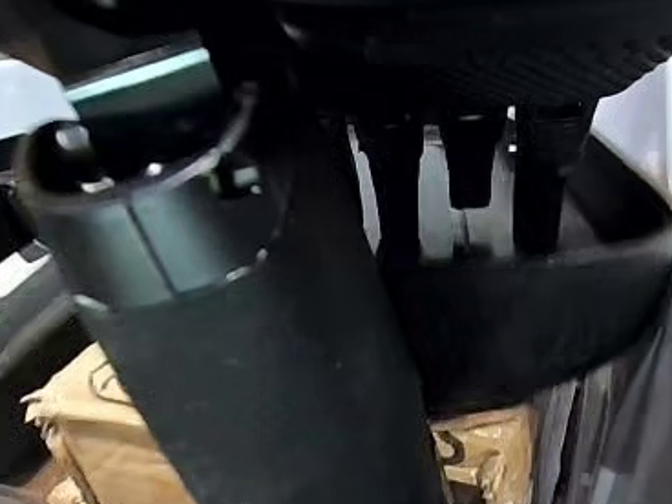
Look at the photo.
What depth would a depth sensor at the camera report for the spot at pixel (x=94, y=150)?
6cm.
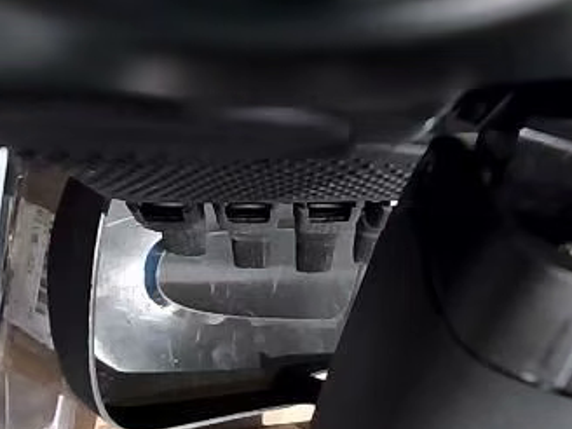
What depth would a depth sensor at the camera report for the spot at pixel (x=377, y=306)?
7cm.
